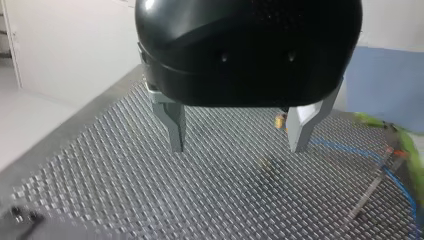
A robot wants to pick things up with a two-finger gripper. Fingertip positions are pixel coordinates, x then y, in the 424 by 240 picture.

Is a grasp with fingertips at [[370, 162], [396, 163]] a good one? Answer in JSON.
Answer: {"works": false, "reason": "finger_hits_object"}

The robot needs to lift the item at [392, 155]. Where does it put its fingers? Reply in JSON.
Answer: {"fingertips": [[368, 154], [399, 172]]}

